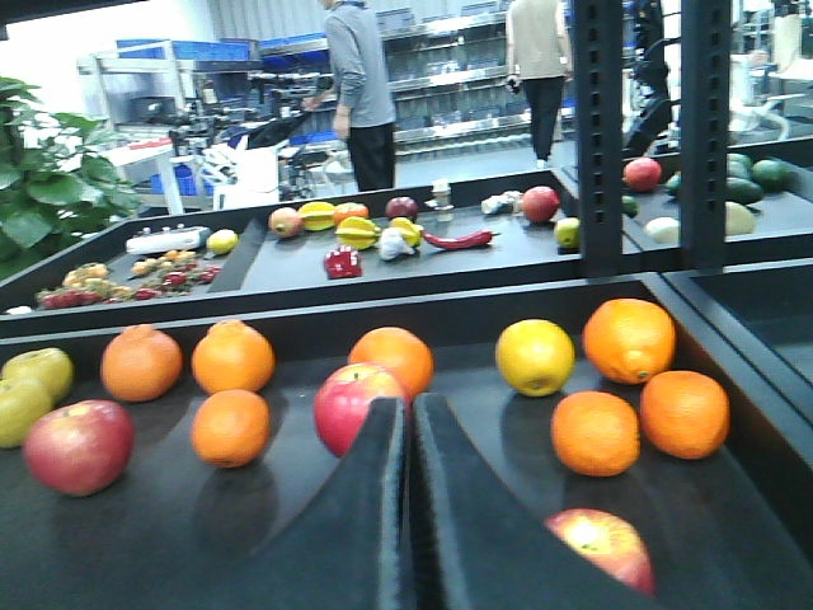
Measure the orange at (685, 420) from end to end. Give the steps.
Real span ≈ 7.5 cm
Edge pixels: (685, 371), (685, 458)
Apparent span = 458 − 371 = 87 px
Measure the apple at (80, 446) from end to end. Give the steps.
Real span ≈ 8.9 cm
Edge pixels: (65, 407), (97, 490)
Apparent span = √((97 − 65)² + (490 − 407)²) = 89 px
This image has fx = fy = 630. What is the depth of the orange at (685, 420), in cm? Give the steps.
Distance from the camera = focal length × real span / apparent span = 630 × 7.5 / 87 = 54.3 cm
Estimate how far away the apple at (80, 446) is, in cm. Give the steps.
Distance from the camera = focal length × real span / apparent span = 630 × 8.9 / 89 = 63.0 cm
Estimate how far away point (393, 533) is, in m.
0.07
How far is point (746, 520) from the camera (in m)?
0.49
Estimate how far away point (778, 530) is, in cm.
47.2
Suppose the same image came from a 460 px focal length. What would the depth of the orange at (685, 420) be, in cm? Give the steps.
Distance from the camera = focal length × real span / apparent span = 460 × 7.5 / 87 = 39.7 cm
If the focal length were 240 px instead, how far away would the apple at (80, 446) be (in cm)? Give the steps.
Distance from the camera = focal length × real span / apparent span = 240 × 8.9 / 89 = 24.0 cm
